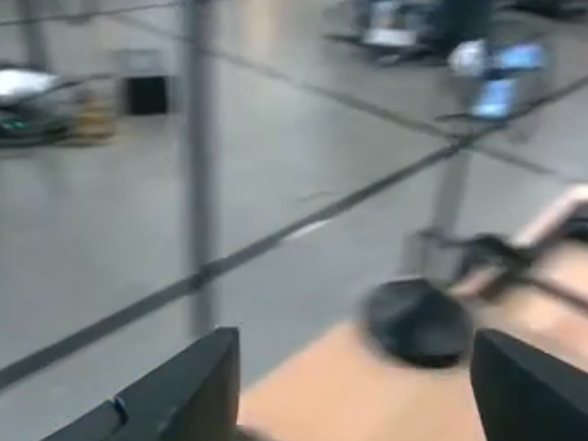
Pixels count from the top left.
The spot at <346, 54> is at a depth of 445 centimeters.
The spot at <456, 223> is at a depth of 243 centimeters.
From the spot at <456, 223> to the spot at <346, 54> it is 240 centimeters.
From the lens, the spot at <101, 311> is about 183 centimeters away.
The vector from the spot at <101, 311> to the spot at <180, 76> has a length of 218 centimeters.
